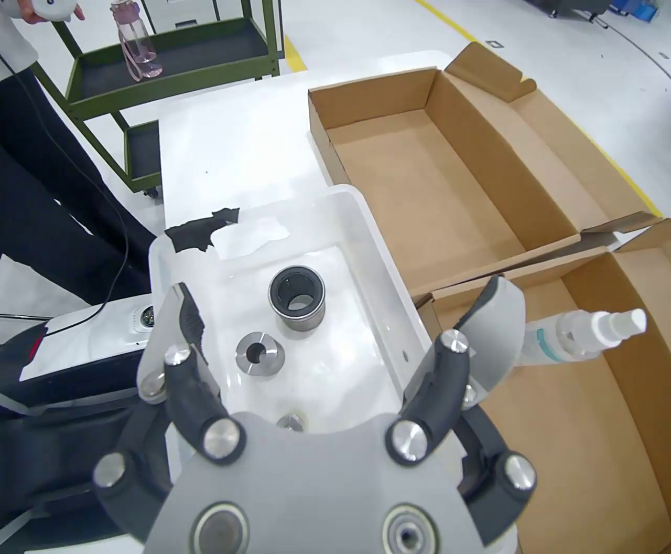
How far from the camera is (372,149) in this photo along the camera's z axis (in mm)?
377

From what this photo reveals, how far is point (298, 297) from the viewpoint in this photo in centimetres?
28.4

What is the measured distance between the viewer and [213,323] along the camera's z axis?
0.934 ft

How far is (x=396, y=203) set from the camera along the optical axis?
337 millimetres

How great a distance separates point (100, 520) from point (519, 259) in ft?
2.588

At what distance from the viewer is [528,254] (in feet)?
0.759

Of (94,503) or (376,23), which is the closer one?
(94,503)

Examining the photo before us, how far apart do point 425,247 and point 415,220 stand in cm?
4.0

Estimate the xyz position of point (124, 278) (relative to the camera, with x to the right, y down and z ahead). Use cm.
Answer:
(-53.7, 2.3, 66.9)

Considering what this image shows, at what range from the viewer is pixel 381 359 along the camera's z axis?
264 mm

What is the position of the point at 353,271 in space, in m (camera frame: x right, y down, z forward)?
(0.036, 0.003, 0.300)

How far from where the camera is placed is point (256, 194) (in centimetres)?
35.7

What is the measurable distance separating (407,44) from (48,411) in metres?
2.535

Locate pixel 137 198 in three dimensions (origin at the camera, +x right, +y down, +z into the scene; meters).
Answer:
(-0.832, -0.323, 1.108)

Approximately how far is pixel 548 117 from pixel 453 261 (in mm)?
376

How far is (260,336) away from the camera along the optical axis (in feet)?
0.751

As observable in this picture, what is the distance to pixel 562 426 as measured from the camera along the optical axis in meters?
0.227

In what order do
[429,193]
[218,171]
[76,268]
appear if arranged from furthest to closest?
[76,268] → [218,171] → [429,193]

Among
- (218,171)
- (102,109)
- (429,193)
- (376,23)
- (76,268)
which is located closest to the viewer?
(429,193)

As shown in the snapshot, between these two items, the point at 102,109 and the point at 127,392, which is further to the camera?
the point at 102,109

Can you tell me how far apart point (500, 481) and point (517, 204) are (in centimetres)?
33.8

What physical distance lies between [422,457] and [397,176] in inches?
14.16

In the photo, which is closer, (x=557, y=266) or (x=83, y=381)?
(x=557, y=266)
